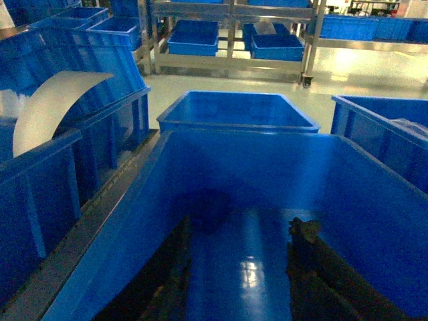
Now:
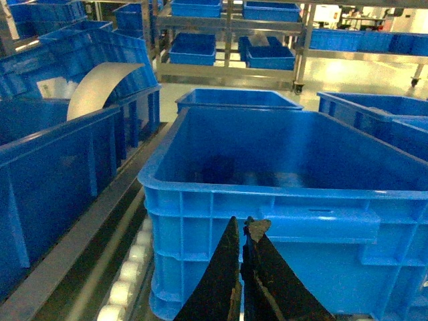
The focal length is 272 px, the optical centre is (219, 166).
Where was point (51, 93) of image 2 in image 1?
[1, 110]
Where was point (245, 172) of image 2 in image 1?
[244, 210]
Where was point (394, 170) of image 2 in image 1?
out of view
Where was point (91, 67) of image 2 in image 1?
[45, 78]
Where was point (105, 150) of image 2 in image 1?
[61, 191]
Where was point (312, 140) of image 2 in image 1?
[331, 172]
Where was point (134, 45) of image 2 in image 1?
[113, 42]
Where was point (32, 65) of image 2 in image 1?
out of view
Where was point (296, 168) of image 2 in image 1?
[310, 205]
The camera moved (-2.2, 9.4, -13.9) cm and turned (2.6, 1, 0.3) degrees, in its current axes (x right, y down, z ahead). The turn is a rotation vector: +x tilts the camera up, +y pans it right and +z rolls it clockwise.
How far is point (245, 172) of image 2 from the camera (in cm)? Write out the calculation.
Match in image 1: (244, 210)
Lens distortion: small
Without the rotation = (244, 210) rotated by (-2.6, -1, -0.3) degrees = (240, 223)
Shift in y = 223 - 172 = 51 px
Pixels from centre = 223 - 166 = 57 px
Depth = (focal length * move down - pixels from centre * move ahead) / shift = (272 * 9.4 - 57 * (-13.9)) / 51 = (2556.8 - (-792.3)) / 51 = 3349.1 / 51 = 65.7 cm
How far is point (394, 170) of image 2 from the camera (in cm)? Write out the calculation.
Match in image 1: out of view, so can't triangulate
Depth by eye ≈ 36.8 cm
